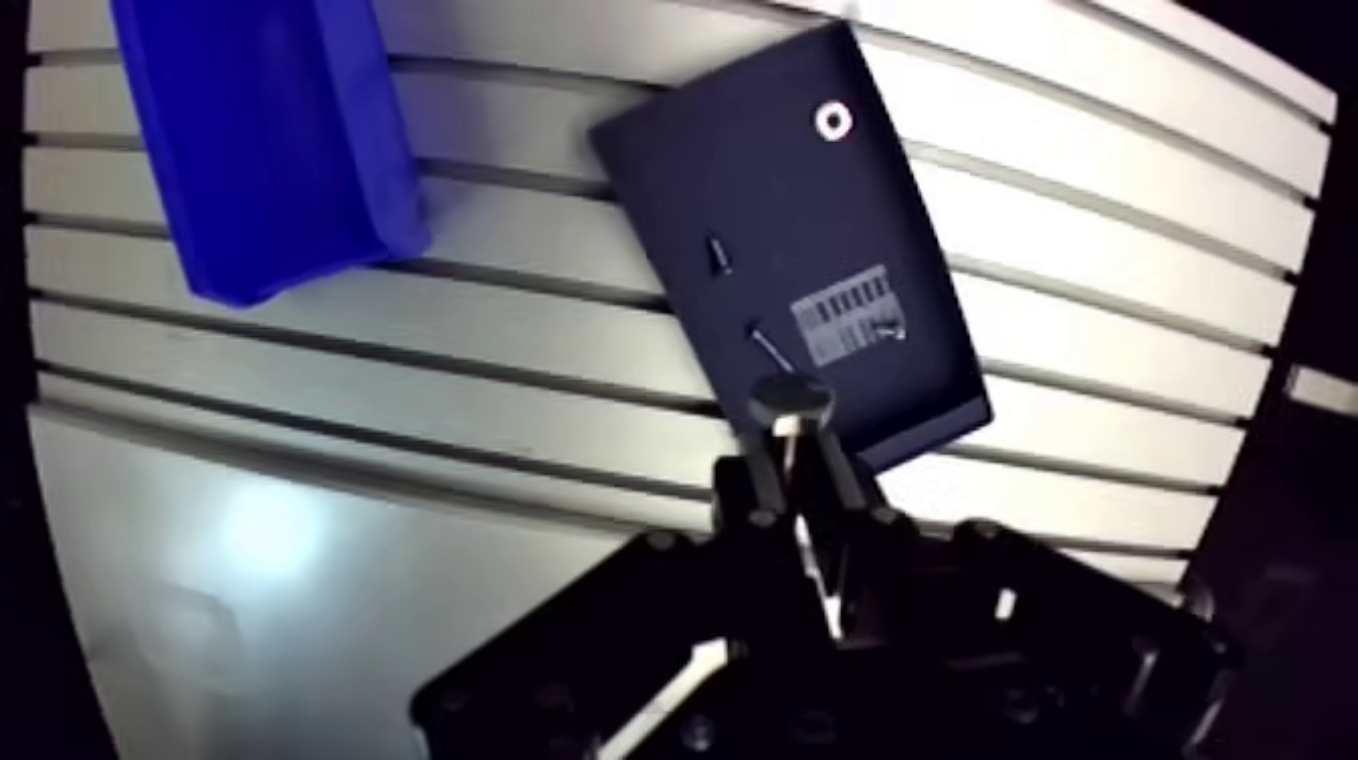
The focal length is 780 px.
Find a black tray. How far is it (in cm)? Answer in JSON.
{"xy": [690, 182], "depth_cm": 35.0}
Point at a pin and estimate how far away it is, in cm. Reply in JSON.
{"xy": [768, 346], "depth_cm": 37.4}
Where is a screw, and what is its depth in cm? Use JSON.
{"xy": [716, 257], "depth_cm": 35.8}
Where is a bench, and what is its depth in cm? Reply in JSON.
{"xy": [1130, 261], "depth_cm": 36.3}
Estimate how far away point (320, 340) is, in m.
0.393
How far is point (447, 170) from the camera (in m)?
0.360
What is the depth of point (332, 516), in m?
0.415
